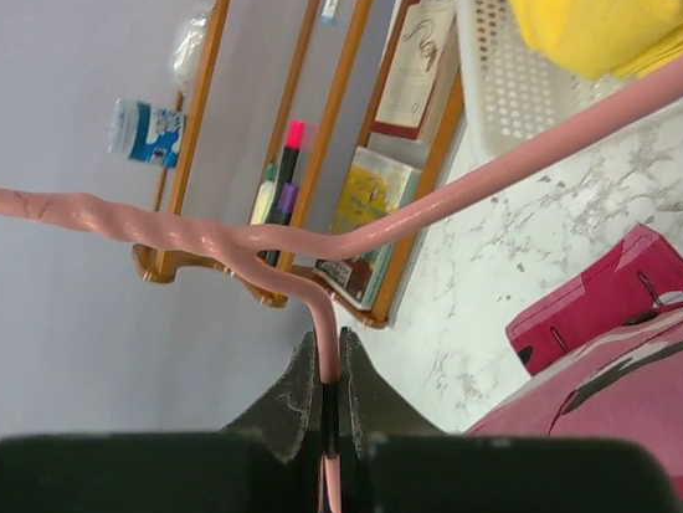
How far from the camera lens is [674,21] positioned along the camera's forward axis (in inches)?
10.83

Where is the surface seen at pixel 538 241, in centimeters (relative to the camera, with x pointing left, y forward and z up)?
(-19.8, 48.9, 1.5)

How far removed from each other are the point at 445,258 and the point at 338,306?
0.228 m

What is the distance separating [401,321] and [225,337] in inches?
12.18

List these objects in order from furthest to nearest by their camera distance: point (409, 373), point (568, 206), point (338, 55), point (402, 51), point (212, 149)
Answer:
point (212, 149)
point (402, 51)
point (409, 373)
point (338, 55)
point (568, 206)

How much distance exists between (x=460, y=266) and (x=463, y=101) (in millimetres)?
197

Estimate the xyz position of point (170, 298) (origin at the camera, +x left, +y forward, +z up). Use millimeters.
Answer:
(256, 724, -64)

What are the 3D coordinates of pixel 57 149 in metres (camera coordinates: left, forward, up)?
(0.357, 0.609, 0.134)

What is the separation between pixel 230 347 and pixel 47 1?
0.526m

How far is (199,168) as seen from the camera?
702mm

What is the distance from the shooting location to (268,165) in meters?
0.662

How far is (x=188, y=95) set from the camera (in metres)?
0.526

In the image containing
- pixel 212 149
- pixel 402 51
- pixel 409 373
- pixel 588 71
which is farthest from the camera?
pixel 212 149

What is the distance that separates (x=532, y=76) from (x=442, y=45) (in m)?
0.150

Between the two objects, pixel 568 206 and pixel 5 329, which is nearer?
pixel 568 206

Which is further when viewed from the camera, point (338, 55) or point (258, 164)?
point (258, 164)

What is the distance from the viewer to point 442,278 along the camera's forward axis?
590mm

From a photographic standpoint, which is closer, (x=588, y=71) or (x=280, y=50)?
(x=588, y=71)

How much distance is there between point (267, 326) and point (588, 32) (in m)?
0.628

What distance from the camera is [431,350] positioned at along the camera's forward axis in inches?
23.16

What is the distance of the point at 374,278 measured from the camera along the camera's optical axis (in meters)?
0.640

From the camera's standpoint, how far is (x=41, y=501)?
3.0cm

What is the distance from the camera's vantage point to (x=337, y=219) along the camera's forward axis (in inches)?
28.35
